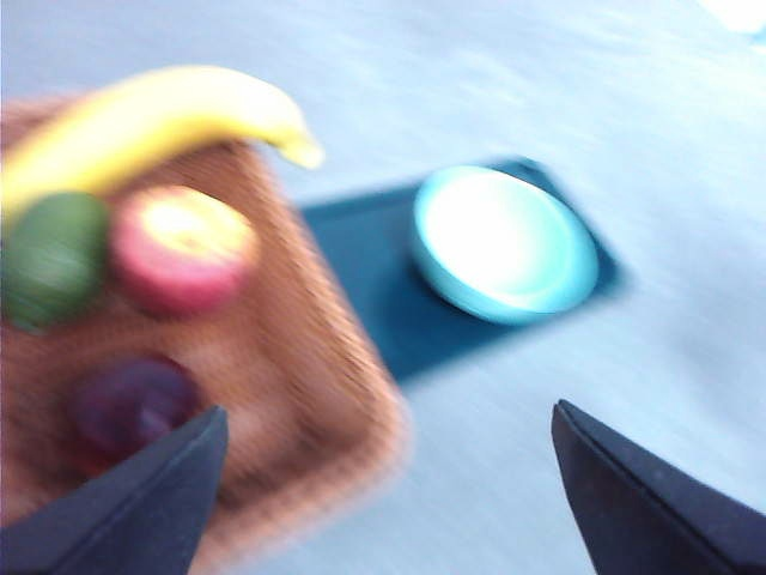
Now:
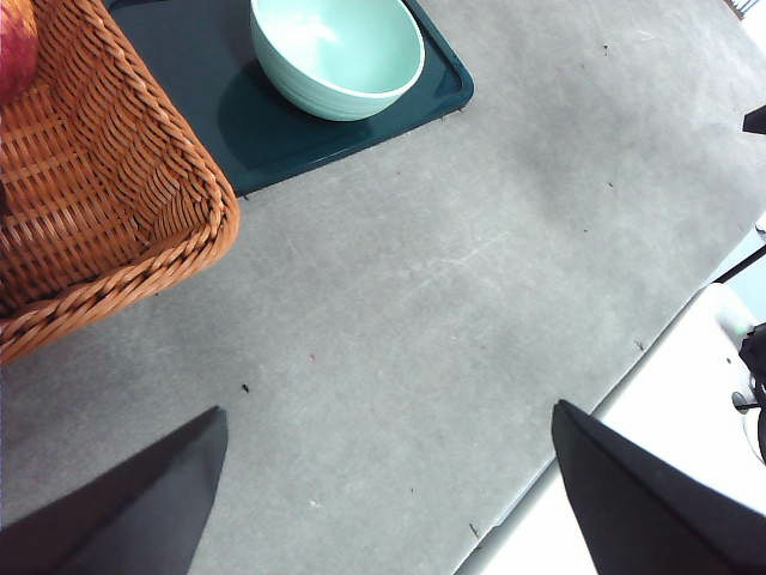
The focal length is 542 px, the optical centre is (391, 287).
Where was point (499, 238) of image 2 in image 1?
[660, 440]
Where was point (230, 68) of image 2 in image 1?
[392, 266]
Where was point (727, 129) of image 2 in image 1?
out of view
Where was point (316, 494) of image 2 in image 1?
out of view
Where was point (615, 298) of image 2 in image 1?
out of view
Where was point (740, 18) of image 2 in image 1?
out of view
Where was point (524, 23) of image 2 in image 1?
[670, 204]
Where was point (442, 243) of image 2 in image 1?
hidden
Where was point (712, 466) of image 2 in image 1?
out of view
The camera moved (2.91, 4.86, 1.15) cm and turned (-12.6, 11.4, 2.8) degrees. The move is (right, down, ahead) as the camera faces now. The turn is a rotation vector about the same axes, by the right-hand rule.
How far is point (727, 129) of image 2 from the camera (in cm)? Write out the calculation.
Same point in image 1: out of view, so can't triangulate
Depth ≈ 66.1 cm
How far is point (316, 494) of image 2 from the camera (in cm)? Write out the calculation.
Same point in image 1: out of view, so can't triangulate
Depth ≈ 29.6 cm
